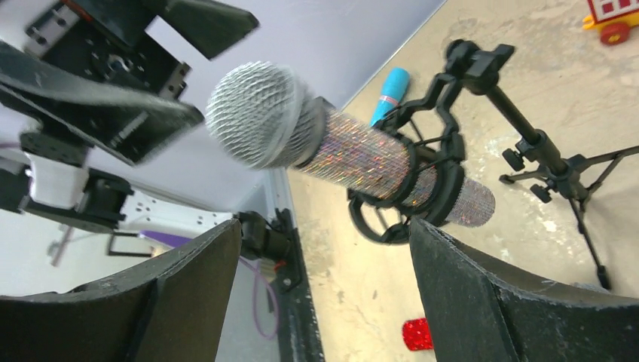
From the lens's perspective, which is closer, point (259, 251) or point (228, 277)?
point (228, 277)

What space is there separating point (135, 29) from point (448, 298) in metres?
0.281

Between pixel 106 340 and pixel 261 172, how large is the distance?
2.984 ft

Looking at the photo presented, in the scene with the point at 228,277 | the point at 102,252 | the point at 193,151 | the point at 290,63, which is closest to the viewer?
the point at 228,277

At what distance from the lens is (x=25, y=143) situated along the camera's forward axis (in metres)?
0.334

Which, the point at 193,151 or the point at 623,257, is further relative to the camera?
the point at 193,151

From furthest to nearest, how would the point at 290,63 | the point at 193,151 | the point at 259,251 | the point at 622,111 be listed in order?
the point at 193,151 > the point at 290,63 > the point at 259,251 > the point at 622,111

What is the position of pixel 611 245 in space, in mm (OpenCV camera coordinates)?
(298, 63, 337)

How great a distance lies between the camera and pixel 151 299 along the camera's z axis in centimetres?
7.8

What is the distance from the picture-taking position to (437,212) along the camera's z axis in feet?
0.614

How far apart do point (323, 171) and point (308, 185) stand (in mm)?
609

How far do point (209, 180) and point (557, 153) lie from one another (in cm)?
84.5

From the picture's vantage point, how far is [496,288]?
0.082 meters

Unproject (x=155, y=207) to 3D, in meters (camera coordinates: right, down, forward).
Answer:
(-0.301, 0.038, 0.577)

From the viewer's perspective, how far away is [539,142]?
263 millimetres

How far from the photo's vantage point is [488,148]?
1.564 ft

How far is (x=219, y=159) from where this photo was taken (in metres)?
0.892

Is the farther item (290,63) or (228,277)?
(290,63)

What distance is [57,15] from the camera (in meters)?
0.223

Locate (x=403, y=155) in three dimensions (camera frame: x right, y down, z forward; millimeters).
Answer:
(45, -17, 191)

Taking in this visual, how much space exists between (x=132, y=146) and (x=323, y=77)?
613 millimetres

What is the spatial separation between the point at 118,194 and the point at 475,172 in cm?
57.7

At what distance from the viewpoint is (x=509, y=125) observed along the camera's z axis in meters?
0.466
